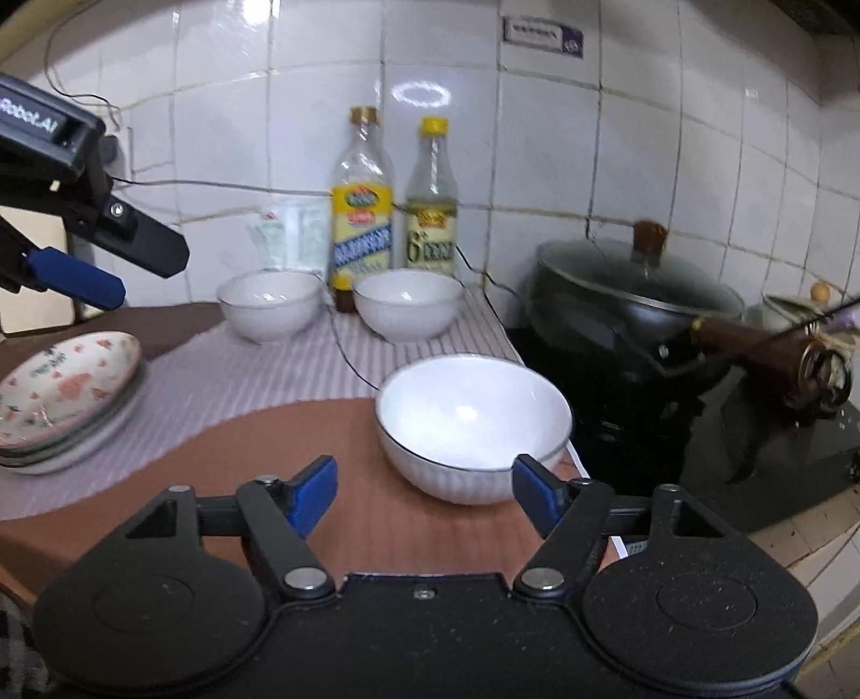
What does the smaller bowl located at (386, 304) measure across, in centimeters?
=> 10.5
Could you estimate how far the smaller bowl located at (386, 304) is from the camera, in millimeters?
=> 376
